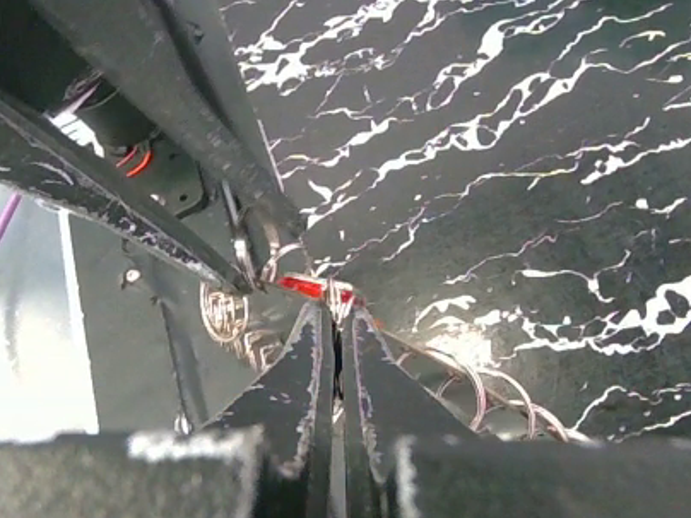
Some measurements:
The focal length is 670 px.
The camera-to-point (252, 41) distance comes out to 529 millimeters.
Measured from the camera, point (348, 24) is 507 millimeters away.
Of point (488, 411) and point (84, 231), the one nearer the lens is point (488, 411).
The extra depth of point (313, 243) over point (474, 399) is 71 millimeters.
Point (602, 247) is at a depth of 381 millimeters.
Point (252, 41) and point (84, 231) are 197 millimeters apart.
